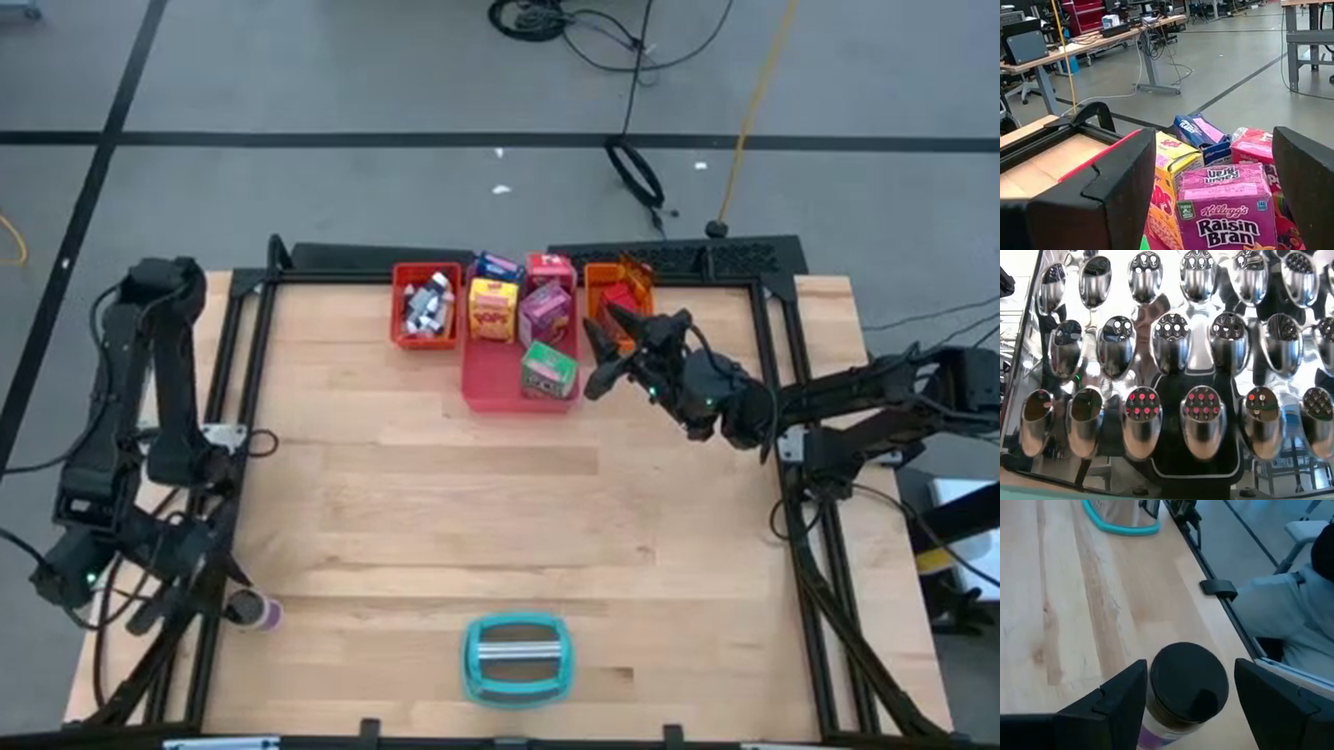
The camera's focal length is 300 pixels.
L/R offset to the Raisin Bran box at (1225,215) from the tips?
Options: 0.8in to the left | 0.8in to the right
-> 0.8in to the right
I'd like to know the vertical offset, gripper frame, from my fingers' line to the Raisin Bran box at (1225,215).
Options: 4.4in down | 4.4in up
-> 4.4in down
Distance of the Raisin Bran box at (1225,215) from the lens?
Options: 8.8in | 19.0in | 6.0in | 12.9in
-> 8.8in
